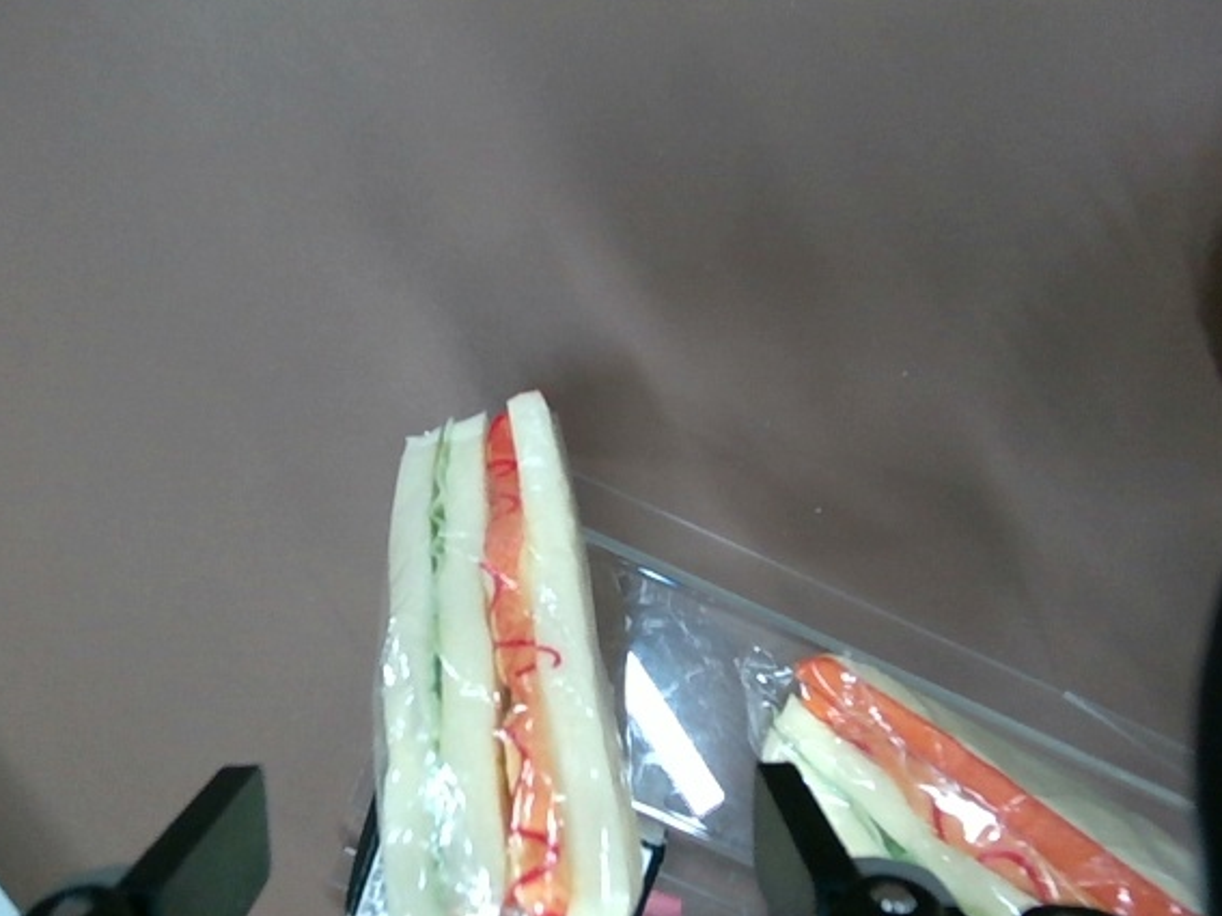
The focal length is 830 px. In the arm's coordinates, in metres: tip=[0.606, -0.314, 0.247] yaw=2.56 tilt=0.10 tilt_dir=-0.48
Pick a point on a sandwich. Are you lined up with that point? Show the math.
Sandwich: at (498, 699)
Spot straight below the gripper: (542, 700)
Error right in the picture ≈ -0.011 m
Error up in the picture ≈ -0.001 m
Picture right, in the arm's axes = (cos(yaw), sin(yaw)) = (cos(2.56), sin(2.56)) = (-0.836, 0.549)
Picture up, in the arm's axes = (-sin(yaw), cos(yaw)) = (-0.549, -0.836)
Move = error right × picture right + error up × picture up = -0.011 × (-0.836, 0.549) + (-0.001) × (-0.549, -0.836) = (0.010, -0.005) m
Target = tip + move = (0.606, -0.314) + (0.010, -0.005) = (0.616, -0.319) m
Length of the move = √(0.010² + (-0.005)²) = 0.011 m
Lined up (within 0.02 m)? 0.011 < 0.02, so yes
